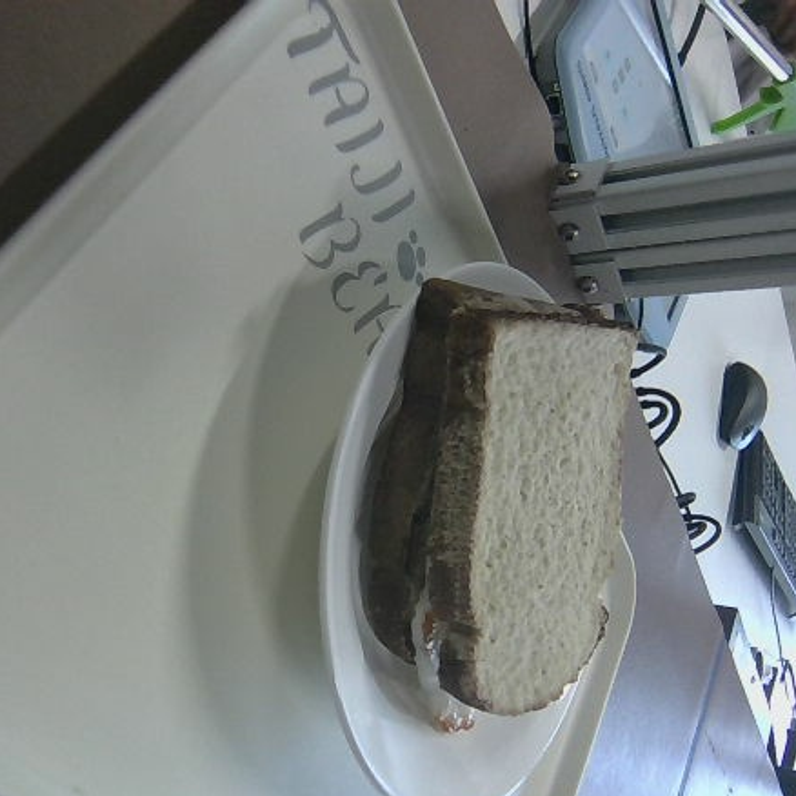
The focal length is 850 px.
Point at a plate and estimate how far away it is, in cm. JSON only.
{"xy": [444, 776], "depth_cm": 31.8}
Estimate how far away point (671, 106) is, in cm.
76.4
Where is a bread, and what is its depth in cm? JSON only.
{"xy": [495, 507], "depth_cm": 27.2}
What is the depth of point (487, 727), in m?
0.347
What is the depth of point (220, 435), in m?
0.250
